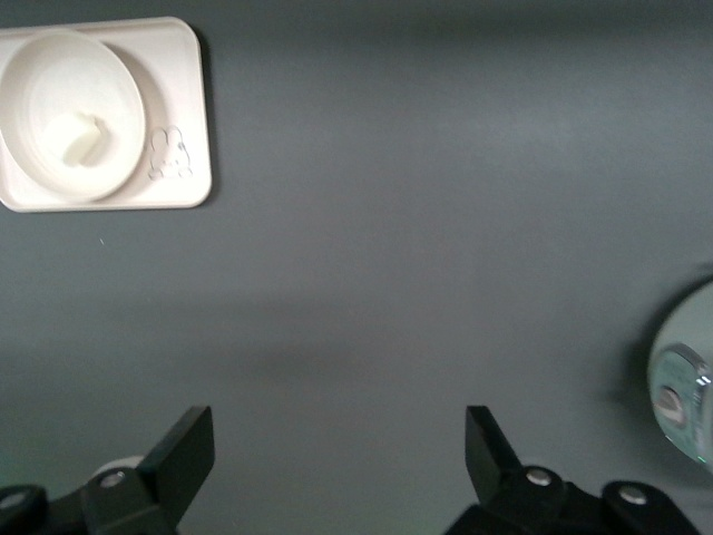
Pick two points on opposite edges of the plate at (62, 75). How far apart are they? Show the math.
True size ≈ 20.3 cm
Edges: (72, 31), (72, 198)
Size in pixels = 198 - 31 = 167 px
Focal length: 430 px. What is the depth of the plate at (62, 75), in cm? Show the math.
Distance from the camera = focal length × true size / size in pixels = 430 × 20.3 / 167 = 52.3 cm
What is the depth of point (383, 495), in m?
0.610
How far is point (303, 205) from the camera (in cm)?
54.1
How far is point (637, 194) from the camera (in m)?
0.495
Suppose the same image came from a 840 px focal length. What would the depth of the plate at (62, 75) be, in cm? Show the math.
Distance from the camera = focal length × true size / size in pixels = 840 × 20.3 / 167 = 102.1 cm
